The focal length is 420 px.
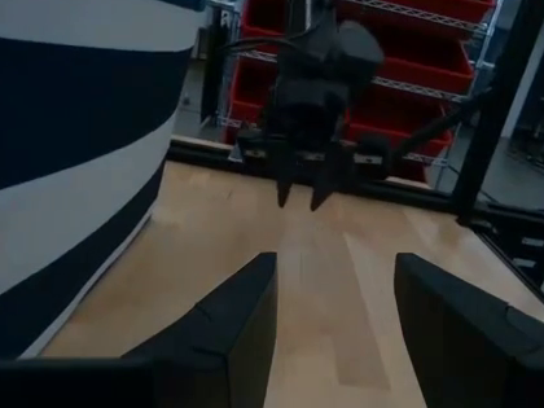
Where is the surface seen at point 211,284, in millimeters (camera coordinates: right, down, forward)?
(-59, 79, 419)

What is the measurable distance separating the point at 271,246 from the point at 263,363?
43.1cm

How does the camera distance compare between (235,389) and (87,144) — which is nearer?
(235,389)

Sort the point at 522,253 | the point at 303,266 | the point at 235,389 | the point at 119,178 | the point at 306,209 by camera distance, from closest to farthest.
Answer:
the point at 235,389
the point at 119,178
the point at 303,266
the point at 306,209
the point at 522,253

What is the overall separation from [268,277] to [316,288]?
368mm

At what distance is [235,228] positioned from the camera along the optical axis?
21.46 inches

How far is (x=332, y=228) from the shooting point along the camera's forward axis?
60.3 cm

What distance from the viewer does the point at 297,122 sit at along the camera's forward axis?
0.496 m

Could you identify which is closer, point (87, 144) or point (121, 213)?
point (87, 144)

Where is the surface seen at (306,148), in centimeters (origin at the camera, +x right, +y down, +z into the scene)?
(4.2, -6.7, 50.0)

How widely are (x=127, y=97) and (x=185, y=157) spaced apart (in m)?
0.465

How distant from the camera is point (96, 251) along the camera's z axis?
1.141 ft

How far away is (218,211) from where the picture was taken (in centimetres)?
58.3

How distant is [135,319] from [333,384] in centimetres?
16.8

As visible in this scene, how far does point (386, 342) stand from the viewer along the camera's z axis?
0.381 metres

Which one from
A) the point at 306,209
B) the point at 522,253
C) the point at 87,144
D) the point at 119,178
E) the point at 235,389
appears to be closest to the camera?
the point at 235,389

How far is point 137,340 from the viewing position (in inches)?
13.02

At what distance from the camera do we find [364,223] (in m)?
0.644

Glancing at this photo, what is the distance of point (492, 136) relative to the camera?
0.720 meters

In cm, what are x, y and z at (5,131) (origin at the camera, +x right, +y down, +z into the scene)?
(-11.5, -3.2, 18.9)

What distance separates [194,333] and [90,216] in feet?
0.875

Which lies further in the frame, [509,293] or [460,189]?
[460,189]

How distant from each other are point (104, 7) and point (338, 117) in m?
0.306
